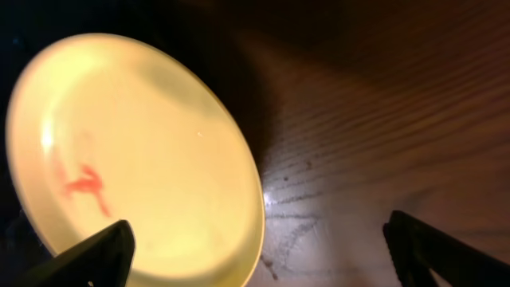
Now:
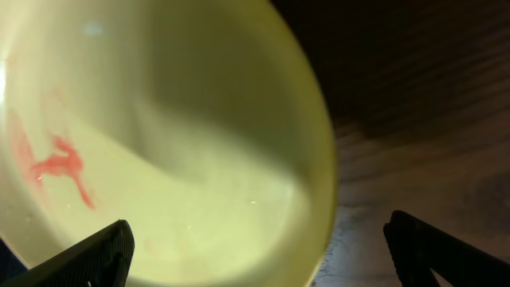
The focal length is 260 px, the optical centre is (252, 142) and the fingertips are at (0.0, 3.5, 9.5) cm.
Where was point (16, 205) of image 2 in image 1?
[51, 214]
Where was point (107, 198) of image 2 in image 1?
[121, 210]
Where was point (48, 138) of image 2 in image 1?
[78, 165]
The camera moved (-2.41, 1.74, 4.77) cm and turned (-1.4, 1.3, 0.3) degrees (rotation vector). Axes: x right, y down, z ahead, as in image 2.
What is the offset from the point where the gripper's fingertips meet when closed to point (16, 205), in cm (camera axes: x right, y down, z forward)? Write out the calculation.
Same point in image 1: (51, 214)
Lens distortion: small
Without the rotation = (51, 214) rotated by (1.4, -1.3, -0.3) degrees = (43, 210)
Shift in x = 43 − 16 = 27 px
Pixels from centre = 43 − 252 = -209 px
Depth = (focal length × move right − pixels from centre × move ahead) ÷ shift = (260 × (-2.41) − (-209) × 4.77) ÷ 27 = (-626.6 − (-996.93)) ÷ 27 = 370.33 ÷ 27 = 13.7 cm
Right of the camera ≈ -12.6 cm
Down from the camera ≈ 3.4 cm
From the fingertips = (right, down, depth) − fingertips = (-12.6, 3.4, 13.7) − (0.0, 3.5, 9.5) = (-12.6, -0.1, 4.2) cm
If I closed now, would that point be between the fingertips? no
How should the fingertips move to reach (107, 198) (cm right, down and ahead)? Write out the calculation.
Same point in image 1: (121, 210)
Lens distortion: small
Without the rotation = (121, 210) rotated by (1.4, -1.3, -0.3) degrees = (115, 205)
Shift in x = 115 − 107 = 8 px, too small to triangulate
Depth ≈ 14.1 cm
Right of the camera ≈ -8.0 cm
Down from the camera ≈ 3.1 cm
From the fingertips = (right, down, depth) − fingertips = (-8.0, 3.1, 14.1) − (0.0, 3.5, 9.5) = (-8.0, -0.4, 4.6) cm
If I closed now, would that point be between the fingertips? no
